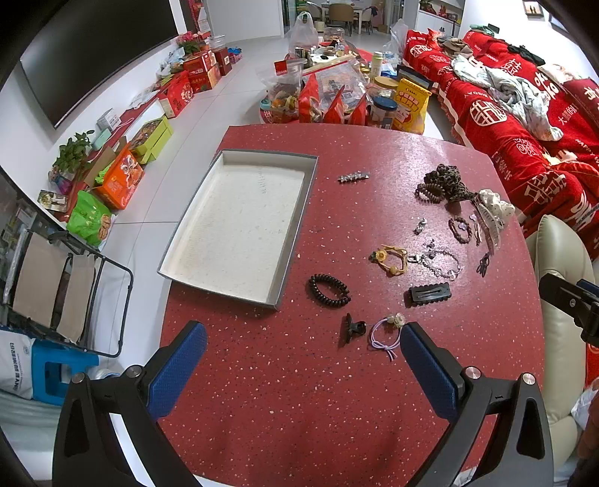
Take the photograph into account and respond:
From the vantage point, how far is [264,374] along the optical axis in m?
0.290

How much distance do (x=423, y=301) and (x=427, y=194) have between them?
21.5 centimetres

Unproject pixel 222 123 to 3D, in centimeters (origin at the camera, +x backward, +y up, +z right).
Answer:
(-146.7, 100.5, -60.4)

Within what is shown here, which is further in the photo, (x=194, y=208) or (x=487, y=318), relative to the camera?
(x=194, y=208)

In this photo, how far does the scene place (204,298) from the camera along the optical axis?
0.341 m

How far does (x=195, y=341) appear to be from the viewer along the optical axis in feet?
0.315

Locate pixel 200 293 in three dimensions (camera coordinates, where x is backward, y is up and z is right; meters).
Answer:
(-0.344, -0.061, -0.164)

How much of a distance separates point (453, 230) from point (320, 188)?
27.3 centimetres

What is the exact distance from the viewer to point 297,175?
0.434 meters

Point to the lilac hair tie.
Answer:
[385,333]

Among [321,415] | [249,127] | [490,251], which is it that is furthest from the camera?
[249,127]

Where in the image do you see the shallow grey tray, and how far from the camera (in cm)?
(179, 232), 37.2 cm

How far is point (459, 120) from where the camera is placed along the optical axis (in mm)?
1141

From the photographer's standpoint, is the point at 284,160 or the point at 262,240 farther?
the point at 284,160

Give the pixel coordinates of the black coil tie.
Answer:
(328, 290)

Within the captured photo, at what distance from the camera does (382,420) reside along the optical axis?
25.2 cm

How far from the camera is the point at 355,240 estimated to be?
14.69 inches

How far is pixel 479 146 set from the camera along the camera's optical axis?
3.255 feet

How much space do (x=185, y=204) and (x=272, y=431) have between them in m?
1.194

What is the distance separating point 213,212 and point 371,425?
0.442 meters
